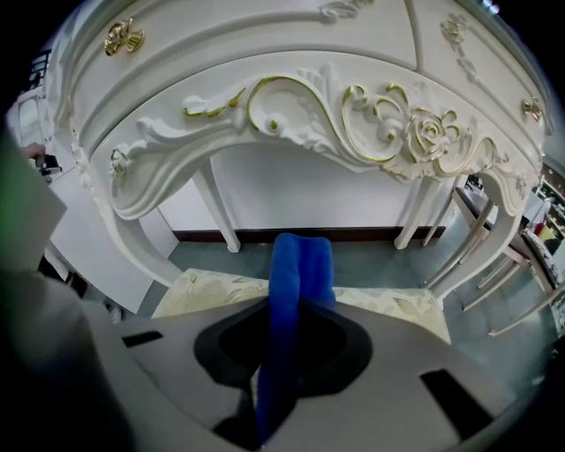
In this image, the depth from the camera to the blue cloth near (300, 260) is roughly eleven centimetres.
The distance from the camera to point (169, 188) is ten centimetres.
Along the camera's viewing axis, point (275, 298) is ten centimetres out.
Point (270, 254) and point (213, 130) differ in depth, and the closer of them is point (213, 130).
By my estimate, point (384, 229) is sixty-three centimetres from the camera.
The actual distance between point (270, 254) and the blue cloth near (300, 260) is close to sixty-one centimetres.
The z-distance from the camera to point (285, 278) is ten centimetres.
